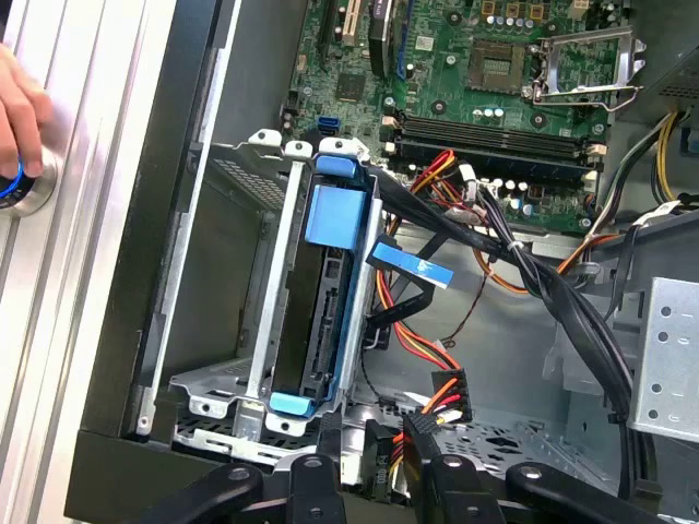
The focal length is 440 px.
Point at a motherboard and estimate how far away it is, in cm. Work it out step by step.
Pixel: (428, 79)
Edges: (296, 65), (607, 119)
Size in pixels = sqrt((607 - 296)^2 + (119 - 65)^2) = 316 px
Real size ≈ 24.0 cm
Distance = focal length * real size / size in pixels = 440 * 24.0 / 316 = 33.4 cm
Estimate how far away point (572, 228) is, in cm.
31.5
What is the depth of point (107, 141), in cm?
38.2
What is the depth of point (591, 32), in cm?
31.0
